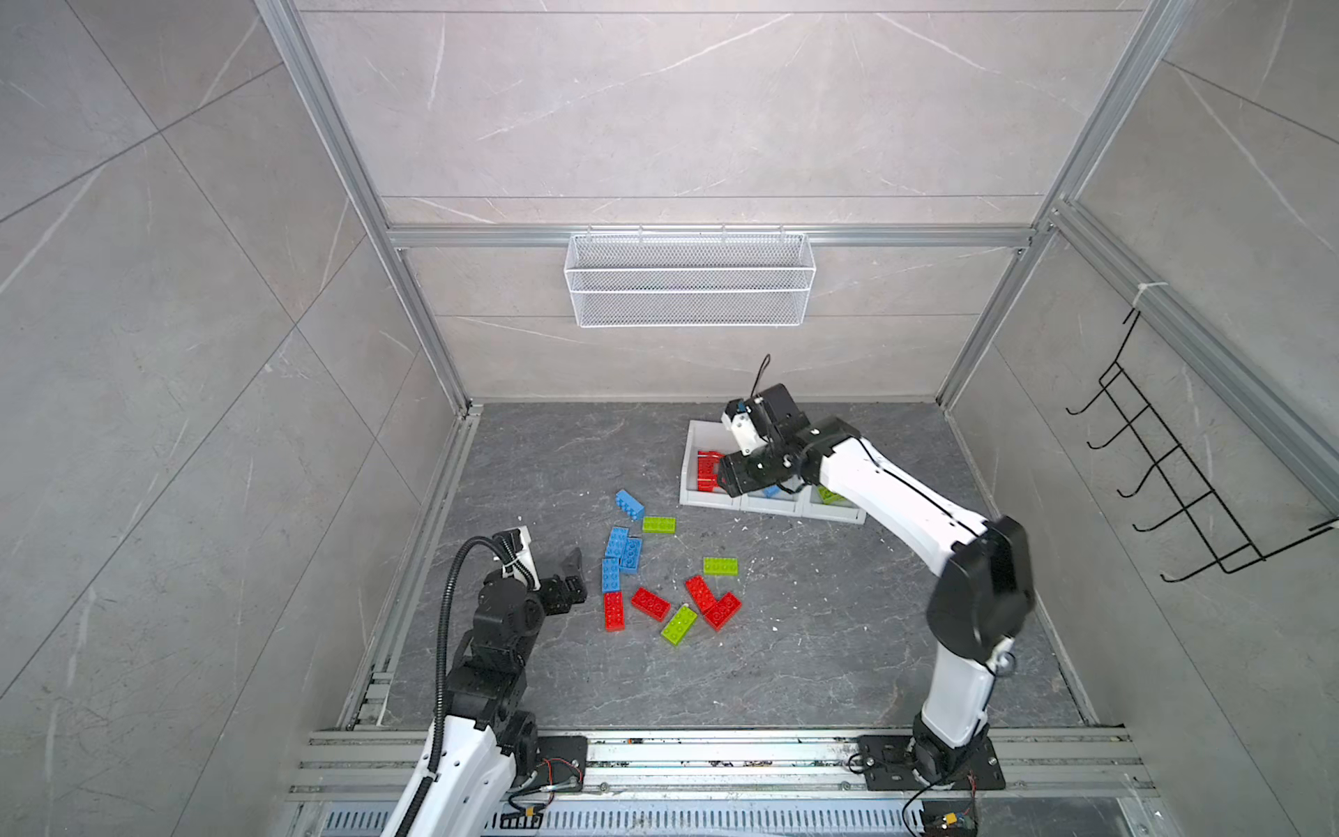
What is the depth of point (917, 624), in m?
0.89
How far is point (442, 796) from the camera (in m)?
0.50
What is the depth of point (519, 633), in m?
0.62
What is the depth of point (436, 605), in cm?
91.6
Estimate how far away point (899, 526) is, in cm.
55.4
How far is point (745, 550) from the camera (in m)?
0.98
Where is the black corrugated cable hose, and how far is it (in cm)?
(486, 539), 62.6 cm
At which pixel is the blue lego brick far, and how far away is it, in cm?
(632, 507), 101.1 cm
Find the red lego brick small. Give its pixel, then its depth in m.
(653, 605), 0.891 m
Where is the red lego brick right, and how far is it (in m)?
(722, 609), 0.887 m
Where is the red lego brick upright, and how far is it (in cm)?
(614, 605), 89.4 cm
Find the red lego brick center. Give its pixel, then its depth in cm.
(697, 587), 91.1 cm
